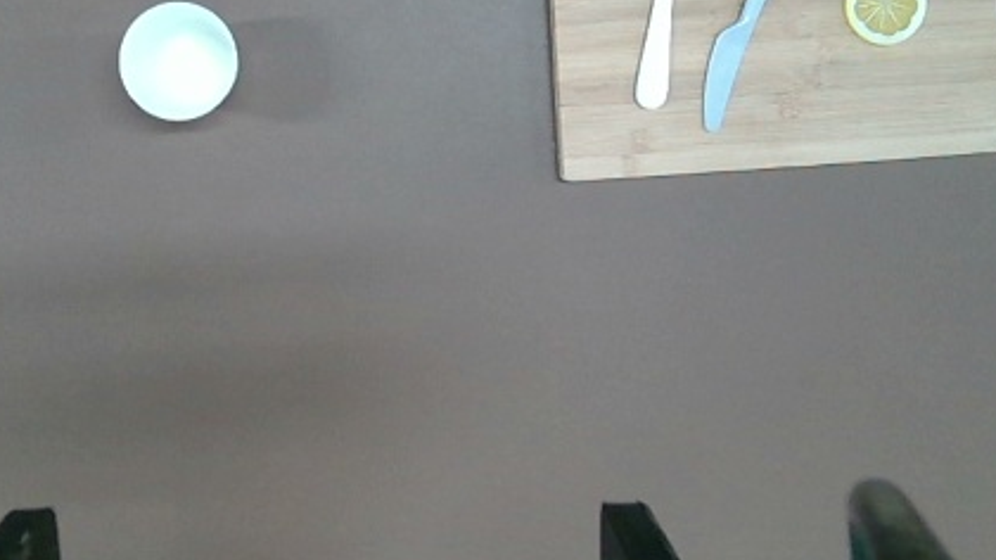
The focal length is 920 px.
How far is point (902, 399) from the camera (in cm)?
69.3
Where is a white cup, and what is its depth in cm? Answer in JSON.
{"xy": [176, 48], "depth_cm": 60.1}
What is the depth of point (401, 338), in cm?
69.0
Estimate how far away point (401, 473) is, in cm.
69.9
